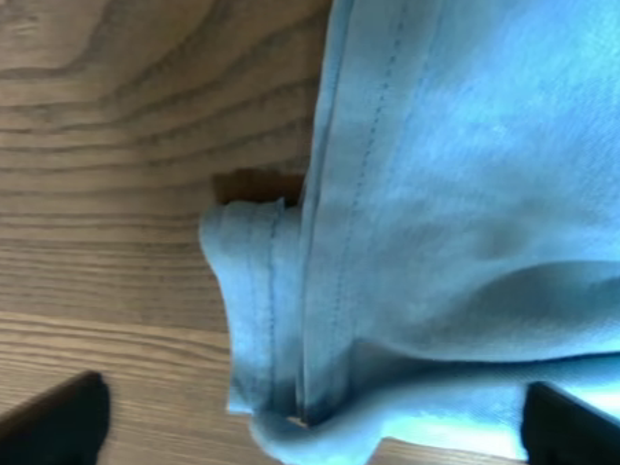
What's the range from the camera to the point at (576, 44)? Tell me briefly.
87 millimeters or so.
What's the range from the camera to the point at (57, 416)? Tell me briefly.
76 millimeters or so.
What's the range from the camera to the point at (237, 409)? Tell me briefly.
165 millimeters or so.
